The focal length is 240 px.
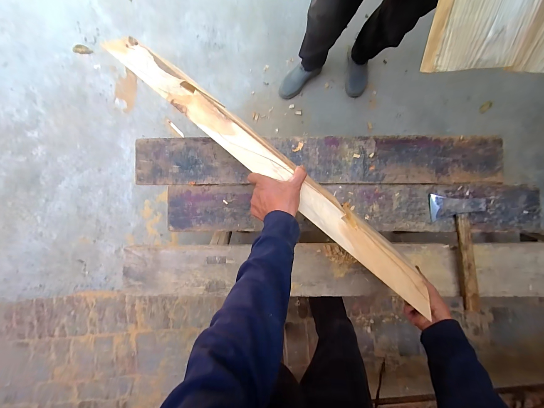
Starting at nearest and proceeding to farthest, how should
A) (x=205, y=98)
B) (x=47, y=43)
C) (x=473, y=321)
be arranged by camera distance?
(x=205, y=98)
(x=473, y=321)
(x=47, y=43)

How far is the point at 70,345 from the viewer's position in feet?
4.413

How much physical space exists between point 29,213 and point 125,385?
111.6 cm

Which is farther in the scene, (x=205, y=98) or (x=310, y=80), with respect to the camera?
(x=310, y=80)

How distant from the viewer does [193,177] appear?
0.760m

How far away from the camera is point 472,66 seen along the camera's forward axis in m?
0.356

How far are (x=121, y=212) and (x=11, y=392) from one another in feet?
3.973

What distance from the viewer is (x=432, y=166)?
2.431 ft

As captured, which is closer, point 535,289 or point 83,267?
point 535,289

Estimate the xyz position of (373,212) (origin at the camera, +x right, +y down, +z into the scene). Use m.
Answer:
(0.315, 0.025, 0.734)

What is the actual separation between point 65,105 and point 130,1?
0.747m

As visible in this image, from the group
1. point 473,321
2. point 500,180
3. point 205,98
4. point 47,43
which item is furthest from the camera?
point 47,43

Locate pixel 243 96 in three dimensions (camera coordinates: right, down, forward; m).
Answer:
(-0.158, -0.598, 1.319)

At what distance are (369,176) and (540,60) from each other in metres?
0.411

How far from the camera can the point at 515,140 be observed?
131.0 cm

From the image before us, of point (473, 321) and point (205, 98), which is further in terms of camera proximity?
point (473, 321)

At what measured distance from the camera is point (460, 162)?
73.0cm

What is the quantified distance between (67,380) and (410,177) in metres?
2.009

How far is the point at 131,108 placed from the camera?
1.354 meters

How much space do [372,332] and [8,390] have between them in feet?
6.759

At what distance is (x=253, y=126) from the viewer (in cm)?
131.7

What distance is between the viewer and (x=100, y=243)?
1.310 m

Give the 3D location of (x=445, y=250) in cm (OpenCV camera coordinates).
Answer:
(55.4, 15.0, 75.9)
